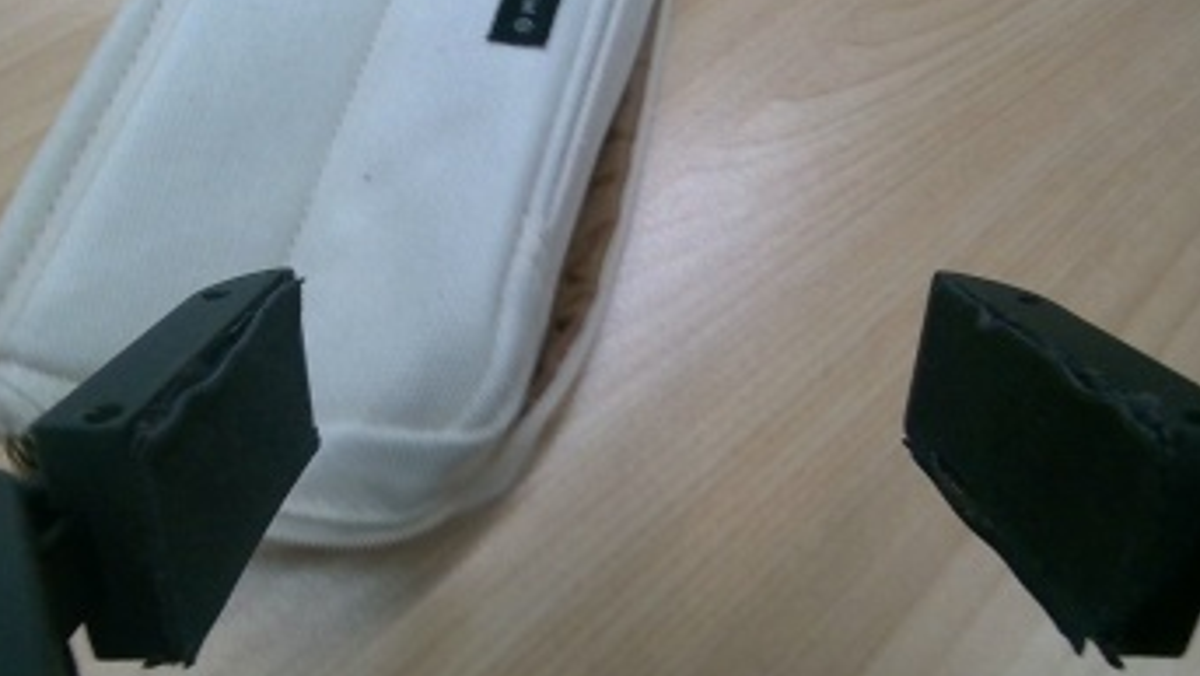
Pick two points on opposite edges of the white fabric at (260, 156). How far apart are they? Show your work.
Actual size ≈ 12.7 cm
Edges: (69, 102), (564, 244)
Size in pixels = √((564 - 69)² + (244 - 102)²) = 515 px
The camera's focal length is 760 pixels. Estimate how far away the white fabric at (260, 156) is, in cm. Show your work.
Depth = focal length · actual size / size in pixels = 760 · 12.7 / 515 = 18.7 cm
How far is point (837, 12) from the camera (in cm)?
21.7
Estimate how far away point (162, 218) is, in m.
0.177
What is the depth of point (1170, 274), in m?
0.195
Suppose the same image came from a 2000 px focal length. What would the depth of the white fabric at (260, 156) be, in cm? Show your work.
Depth = focal length · actual size / size in pixels = 2000 · 12.7 / 515 = 49.3 cm
